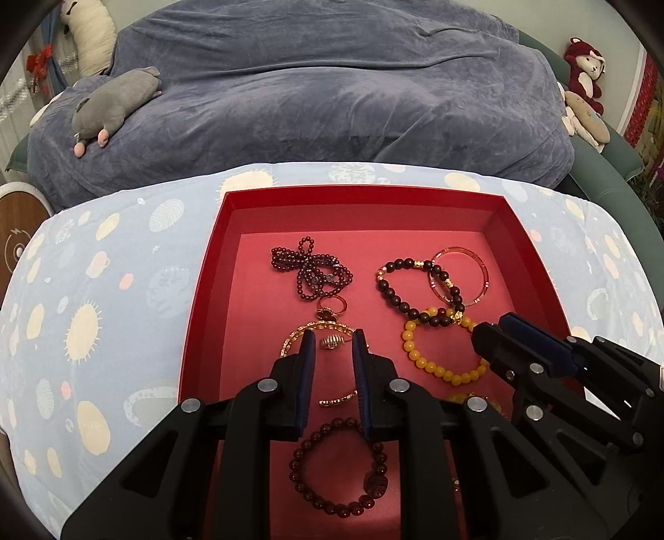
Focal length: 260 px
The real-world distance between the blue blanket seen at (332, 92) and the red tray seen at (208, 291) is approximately 66.0 centimeters.
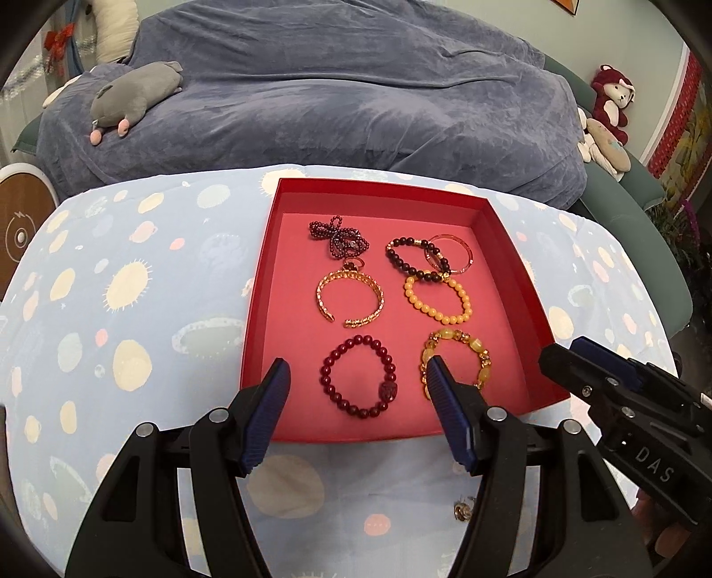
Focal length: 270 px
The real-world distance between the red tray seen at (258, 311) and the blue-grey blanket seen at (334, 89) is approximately 85.7 centimeters.
